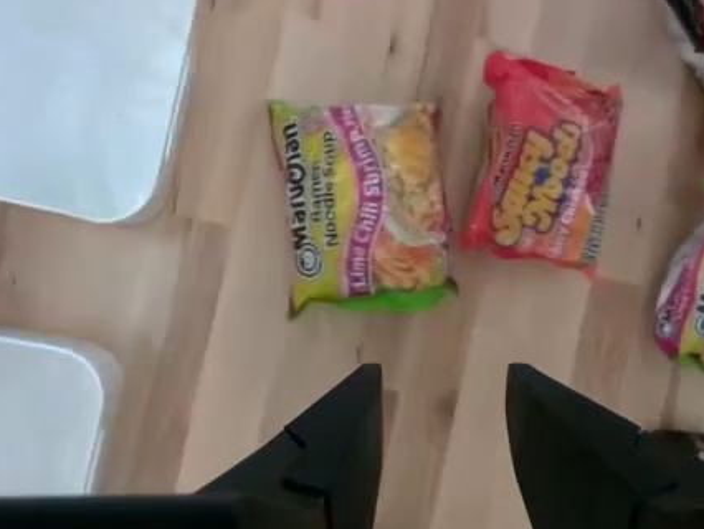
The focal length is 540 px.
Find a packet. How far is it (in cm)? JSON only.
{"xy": [539, 209], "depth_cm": 35.3}
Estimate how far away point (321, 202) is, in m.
0.32
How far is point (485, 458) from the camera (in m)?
0.39
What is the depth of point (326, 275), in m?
0.32
